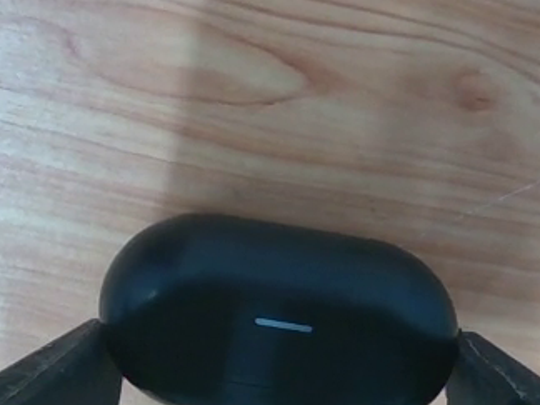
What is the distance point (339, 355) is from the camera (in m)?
0.129

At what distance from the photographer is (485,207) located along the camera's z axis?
14.3 centimetres

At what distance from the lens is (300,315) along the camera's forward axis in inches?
5.01

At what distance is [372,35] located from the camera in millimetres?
132

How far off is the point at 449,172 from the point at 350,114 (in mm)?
23

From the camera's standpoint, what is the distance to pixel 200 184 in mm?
144

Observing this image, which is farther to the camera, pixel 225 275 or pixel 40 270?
pixel 40 270

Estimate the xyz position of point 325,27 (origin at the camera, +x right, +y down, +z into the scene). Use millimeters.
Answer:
(10, -31, 131)

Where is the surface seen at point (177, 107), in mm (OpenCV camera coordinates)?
(-17, -18, 138)

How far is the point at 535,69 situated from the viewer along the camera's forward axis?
0.132 metres

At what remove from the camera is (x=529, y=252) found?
0.480 ft

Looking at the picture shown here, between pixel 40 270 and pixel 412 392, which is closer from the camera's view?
pixel 412 392

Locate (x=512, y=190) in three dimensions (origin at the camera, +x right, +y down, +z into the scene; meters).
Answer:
(0.049, -0.002, 0.141)

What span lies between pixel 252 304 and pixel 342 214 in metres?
0.030

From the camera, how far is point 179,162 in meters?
0.142

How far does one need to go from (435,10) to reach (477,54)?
1.1 cm

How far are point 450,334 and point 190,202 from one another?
0.188ft

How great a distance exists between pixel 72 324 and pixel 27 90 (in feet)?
0.168

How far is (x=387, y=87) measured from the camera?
13.5 cm

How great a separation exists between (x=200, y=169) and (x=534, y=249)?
0.071 m

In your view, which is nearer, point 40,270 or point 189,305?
point 189,305
